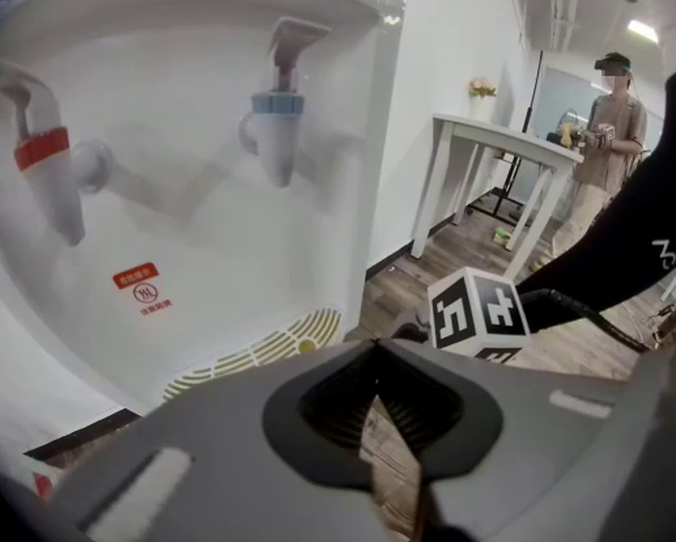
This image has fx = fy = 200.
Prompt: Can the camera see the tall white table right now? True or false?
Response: True

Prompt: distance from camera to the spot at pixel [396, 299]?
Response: 85.1 cm.

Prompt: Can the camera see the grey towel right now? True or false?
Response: False

